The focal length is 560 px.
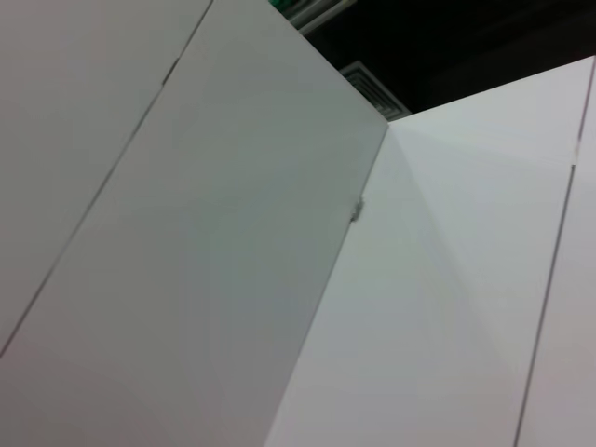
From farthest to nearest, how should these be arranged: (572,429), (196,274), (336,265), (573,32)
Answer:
(573,32), (336,265), (196,274), (572,429)

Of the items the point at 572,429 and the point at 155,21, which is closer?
the point at 572,429

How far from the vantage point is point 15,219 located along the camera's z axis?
0.667m

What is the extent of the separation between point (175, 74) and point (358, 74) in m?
2.318

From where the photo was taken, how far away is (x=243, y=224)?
850 mm

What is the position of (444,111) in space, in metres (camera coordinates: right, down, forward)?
(0.244, -0.197, 0.982)

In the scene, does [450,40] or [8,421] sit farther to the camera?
[450,40]

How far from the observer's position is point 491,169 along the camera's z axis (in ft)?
2.713

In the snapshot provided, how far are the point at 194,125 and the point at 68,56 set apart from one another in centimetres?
18.3

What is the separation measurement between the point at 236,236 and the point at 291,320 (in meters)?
0.160

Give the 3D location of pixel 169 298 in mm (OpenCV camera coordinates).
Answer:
(-183, 99, 766)

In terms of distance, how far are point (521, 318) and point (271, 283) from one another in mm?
367

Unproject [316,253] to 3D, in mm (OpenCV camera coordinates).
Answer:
(20, 47, 927)

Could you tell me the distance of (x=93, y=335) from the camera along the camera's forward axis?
70.4 centimetres

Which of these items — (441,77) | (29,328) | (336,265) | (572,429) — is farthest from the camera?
(441,77)

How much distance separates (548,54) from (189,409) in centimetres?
214.2

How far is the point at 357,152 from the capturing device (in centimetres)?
101.4

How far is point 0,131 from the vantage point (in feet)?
2.196

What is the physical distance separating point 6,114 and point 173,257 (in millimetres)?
267

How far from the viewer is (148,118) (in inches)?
30.73

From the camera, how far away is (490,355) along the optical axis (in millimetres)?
660

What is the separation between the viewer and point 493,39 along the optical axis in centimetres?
248.8
